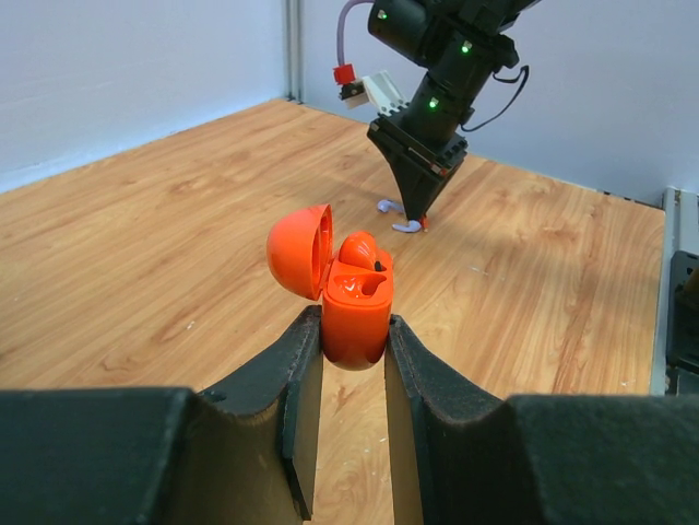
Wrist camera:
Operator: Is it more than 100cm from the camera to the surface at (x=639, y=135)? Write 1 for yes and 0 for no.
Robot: 0
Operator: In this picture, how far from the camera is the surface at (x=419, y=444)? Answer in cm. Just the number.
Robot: 5.6
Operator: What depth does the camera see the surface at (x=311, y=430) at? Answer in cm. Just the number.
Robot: 11.1
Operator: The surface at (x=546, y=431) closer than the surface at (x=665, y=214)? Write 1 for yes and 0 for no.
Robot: 1
